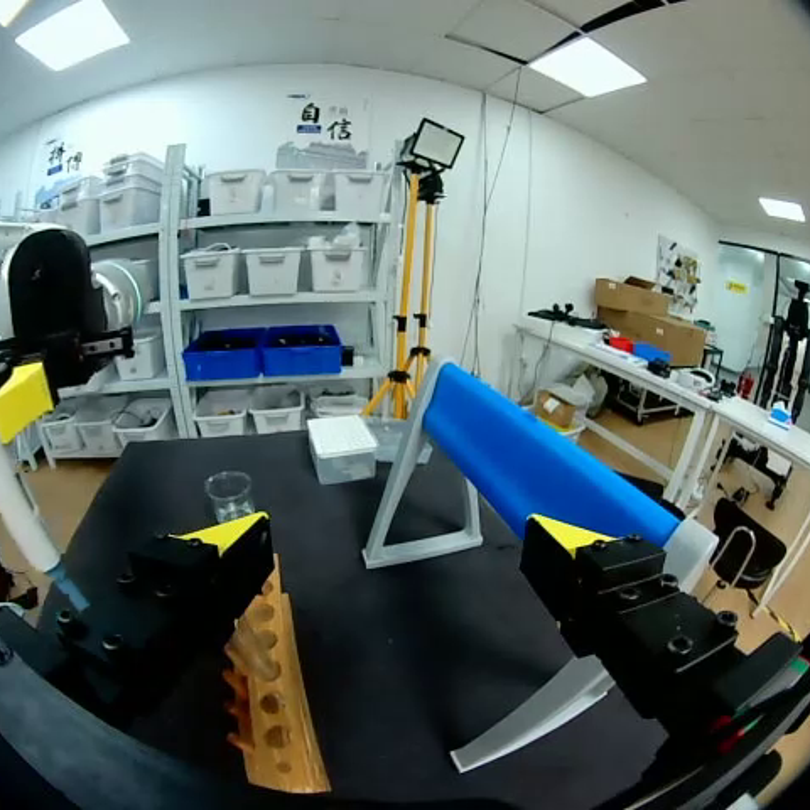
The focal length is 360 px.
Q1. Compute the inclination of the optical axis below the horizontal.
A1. 23 deg

